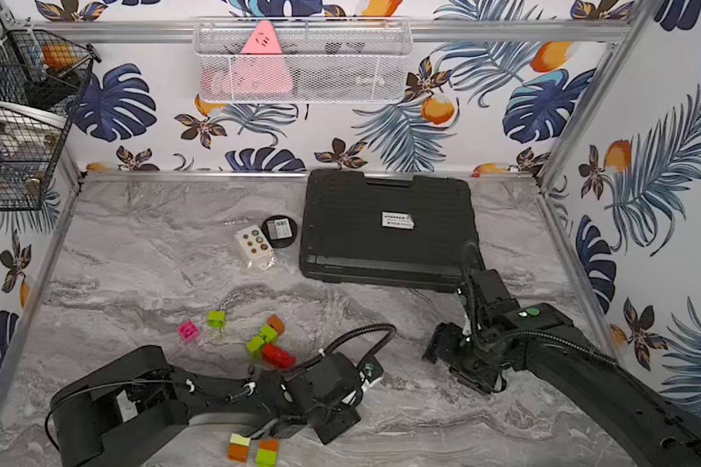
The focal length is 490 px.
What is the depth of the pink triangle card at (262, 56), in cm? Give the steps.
Edges: (262, 20), (262, 93)
Actual size: about 13.2 cm
Size in the image = 93 - 20 = 73 px
Depth = focal length * actual size / size in the image = 490 * 13.2 / 73 = 88.6 cm
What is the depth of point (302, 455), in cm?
83.3
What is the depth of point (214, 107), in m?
1.12
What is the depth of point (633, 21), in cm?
92.9
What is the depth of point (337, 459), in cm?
83.0
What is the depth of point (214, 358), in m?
0.95
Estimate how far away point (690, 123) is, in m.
0.82
